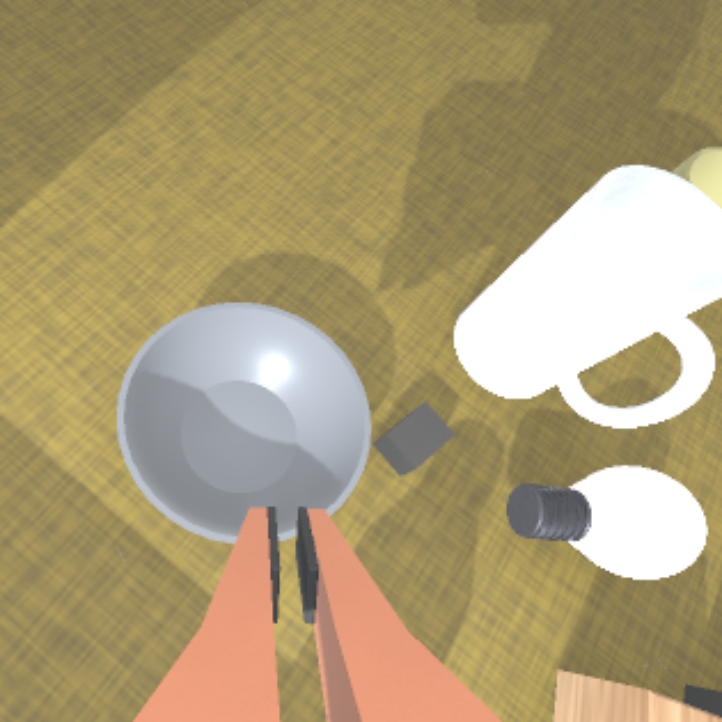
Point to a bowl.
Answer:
[241,420]

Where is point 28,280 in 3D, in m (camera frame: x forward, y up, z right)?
(0.229, 0.043, -0.180)

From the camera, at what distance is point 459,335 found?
0.998 ft

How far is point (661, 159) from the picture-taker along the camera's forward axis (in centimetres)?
45.9

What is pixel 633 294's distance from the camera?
0.221 m

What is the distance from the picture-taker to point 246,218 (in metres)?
0.296

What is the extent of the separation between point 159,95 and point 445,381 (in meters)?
0.263

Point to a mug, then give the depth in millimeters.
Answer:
(603, 296), 227 millimeters

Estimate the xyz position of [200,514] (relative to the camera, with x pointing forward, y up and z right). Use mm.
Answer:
(192, -68, -72)

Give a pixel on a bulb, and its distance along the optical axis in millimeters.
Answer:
(615, 521), 238 millimeters

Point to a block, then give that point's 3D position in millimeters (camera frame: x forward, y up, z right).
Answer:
(413, 438), at (249, -41, 22)

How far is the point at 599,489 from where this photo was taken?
248 millimetres

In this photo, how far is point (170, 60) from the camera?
0.333m

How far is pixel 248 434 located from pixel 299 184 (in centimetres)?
17.5

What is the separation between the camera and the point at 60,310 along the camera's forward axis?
228 millimetres

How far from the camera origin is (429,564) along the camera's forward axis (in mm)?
242
